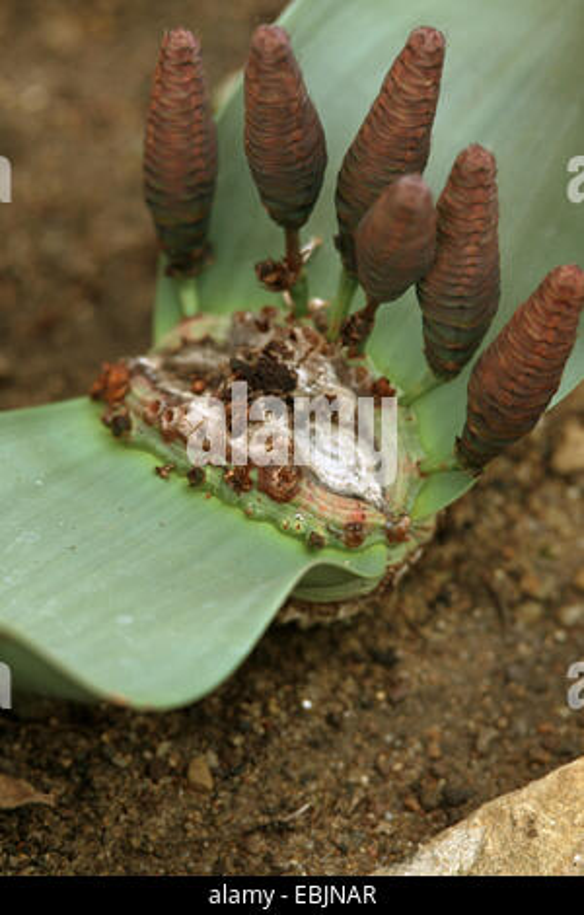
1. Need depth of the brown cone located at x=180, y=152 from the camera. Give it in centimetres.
42.5 centimetres.
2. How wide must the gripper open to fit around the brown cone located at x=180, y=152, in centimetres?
1.7 centimetres.
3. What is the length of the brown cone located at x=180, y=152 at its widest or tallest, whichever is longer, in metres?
0.059 metres.
